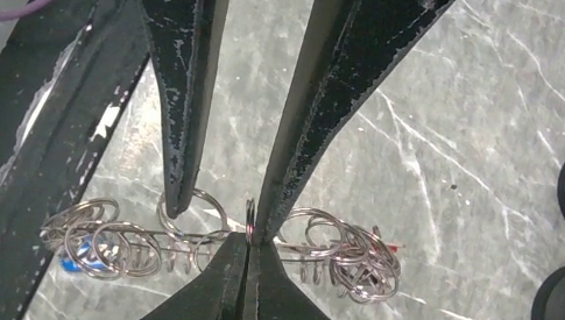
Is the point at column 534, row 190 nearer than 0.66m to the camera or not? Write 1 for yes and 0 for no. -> 1
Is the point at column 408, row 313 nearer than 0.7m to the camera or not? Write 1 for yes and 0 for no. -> 1
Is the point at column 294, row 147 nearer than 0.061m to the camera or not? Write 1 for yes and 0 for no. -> 0
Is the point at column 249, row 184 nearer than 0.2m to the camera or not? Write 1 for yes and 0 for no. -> 0
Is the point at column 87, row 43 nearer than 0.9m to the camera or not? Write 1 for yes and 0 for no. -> 1
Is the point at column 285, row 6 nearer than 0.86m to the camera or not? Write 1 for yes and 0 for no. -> 1
